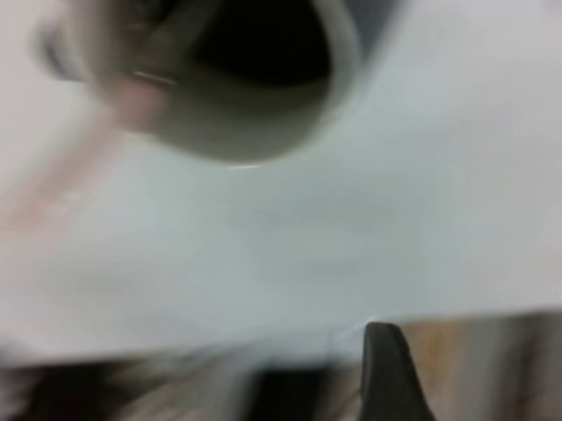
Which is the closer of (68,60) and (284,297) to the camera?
(68,60)

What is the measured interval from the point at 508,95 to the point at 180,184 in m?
0.211

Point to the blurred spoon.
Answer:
[79,175]

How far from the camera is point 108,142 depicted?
341mm

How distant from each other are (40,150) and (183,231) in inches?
4.50

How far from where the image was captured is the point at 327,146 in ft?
0.968

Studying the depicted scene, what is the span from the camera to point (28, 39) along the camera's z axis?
0.280m

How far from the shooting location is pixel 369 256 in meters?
0.380

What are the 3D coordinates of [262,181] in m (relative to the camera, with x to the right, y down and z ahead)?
(-0.009, -0.022, 0.336)

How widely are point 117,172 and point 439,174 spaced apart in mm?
211

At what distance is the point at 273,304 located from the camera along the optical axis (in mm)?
481

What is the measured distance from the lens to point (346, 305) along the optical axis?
1.467ft

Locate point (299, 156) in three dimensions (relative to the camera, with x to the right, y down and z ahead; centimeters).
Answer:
(1.3, -3.4, 30.8)

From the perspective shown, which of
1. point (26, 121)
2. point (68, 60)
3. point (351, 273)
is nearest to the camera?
point (68, 60)

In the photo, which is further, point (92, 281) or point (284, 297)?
point (92, 281)

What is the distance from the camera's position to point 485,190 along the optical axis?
0.295m

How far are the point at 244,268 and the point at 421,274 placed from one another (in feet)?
0.463

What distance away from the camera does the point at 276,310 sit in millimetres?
488
